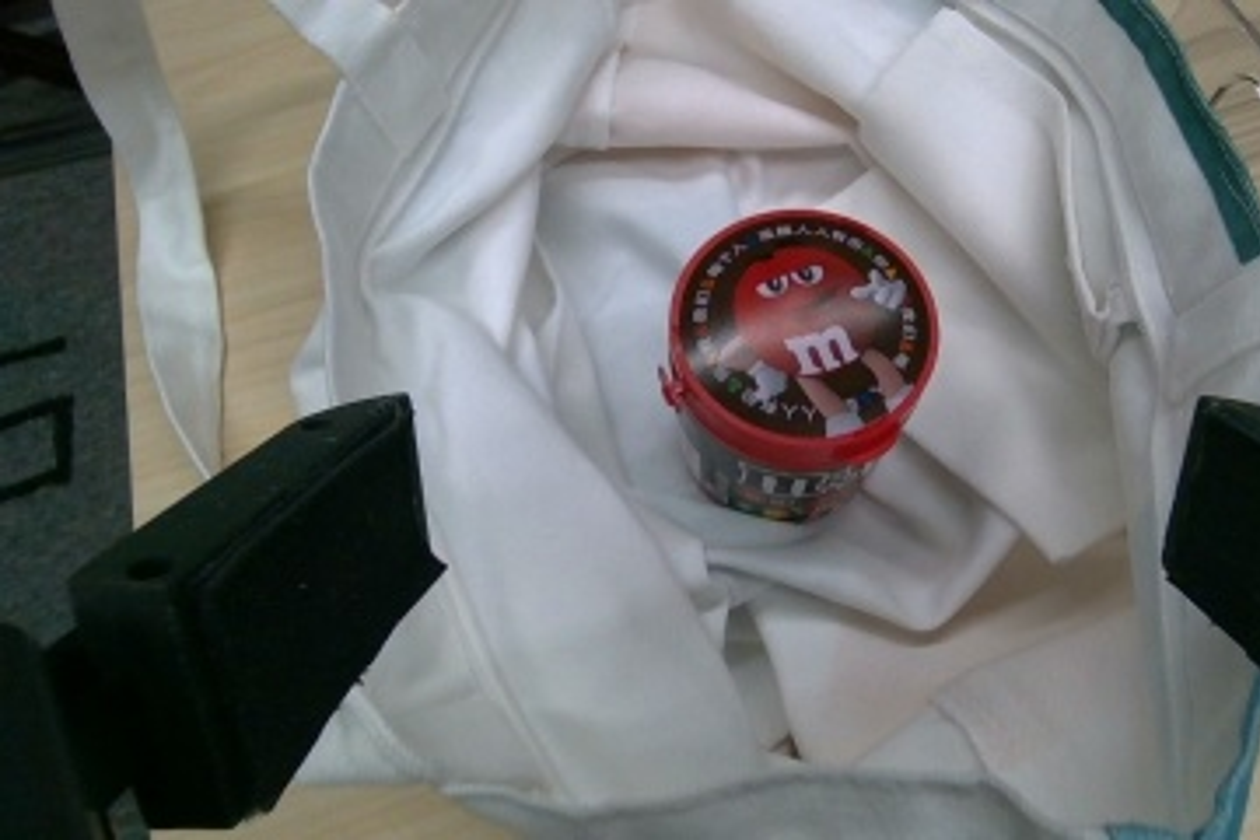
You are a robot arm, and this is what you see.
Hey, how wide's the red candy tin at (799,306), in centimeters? 6.0 centimeters
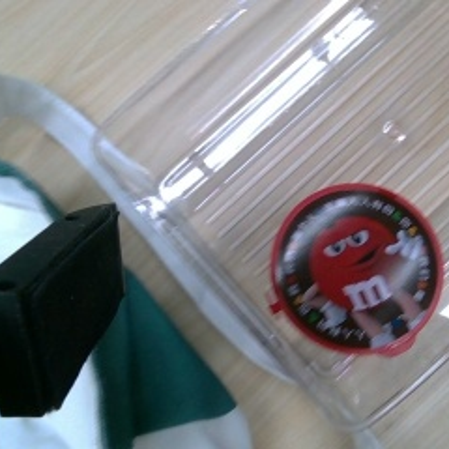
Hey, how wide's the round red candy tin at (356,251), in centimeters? 6.3 centimeters
